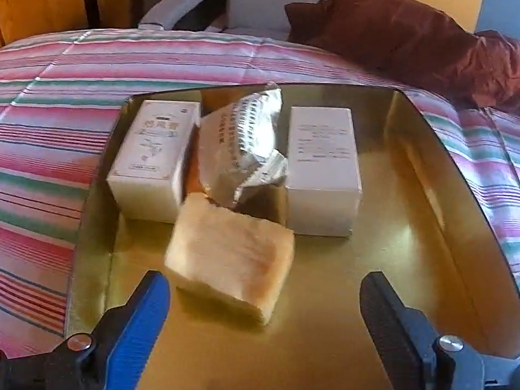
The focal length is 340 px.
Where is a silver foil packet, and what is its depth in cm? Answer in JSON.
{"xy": [239, 157], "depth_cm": 21.8}
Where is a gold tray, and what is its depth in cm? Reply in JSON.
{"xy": [221, 377], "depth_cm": 18.2}
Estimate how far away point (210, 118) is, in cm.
26.1
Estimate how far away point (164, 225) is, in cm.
25.2
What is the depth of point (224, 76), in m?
0.403
